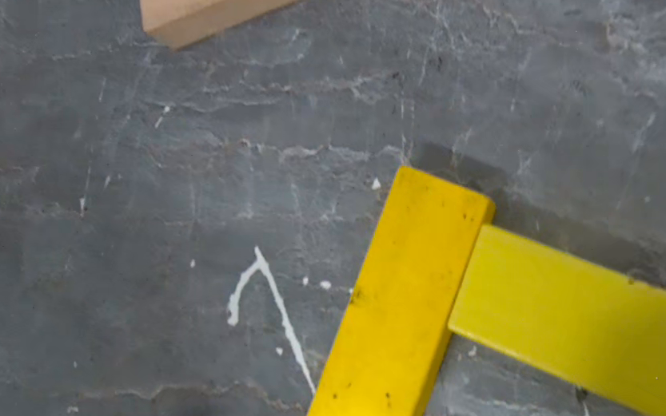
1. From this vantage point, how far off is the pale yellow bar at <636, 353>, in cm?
12.0cm
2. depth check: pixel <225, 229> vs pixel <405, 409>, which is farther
pixel <225, 229>
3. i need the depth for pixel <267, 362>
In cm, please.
18.3cm
